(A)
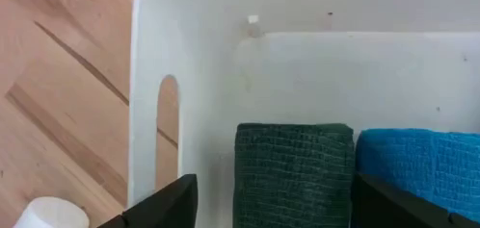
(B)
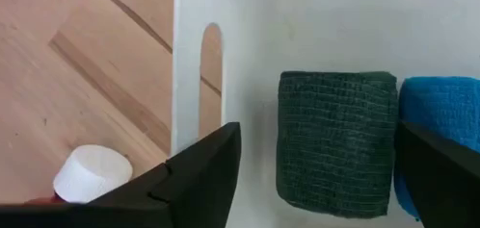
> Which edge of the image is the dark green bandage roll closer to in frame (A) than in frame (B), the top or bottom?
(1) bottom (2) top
1
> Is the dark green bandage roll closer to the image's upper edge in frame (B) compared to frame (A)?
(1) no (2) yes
2
